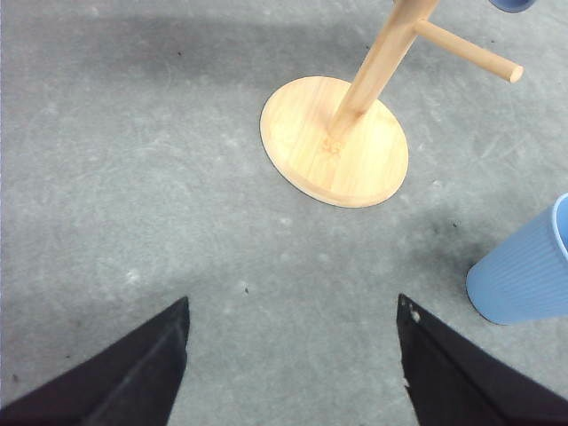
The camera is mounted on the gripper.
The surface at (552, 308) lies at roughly 29 centimetres from the camera.
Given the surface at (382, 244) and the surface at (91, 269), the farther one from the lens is the surface at (382, 244).
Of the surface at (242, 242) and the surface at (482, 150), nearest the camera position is the surface at (242, 242).
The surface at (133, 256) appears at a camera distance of 29 centimetres.
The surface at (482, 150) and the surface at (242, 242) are 31 centimetres apart.
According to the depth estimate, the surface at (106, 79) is 36 centimetres from the camera.
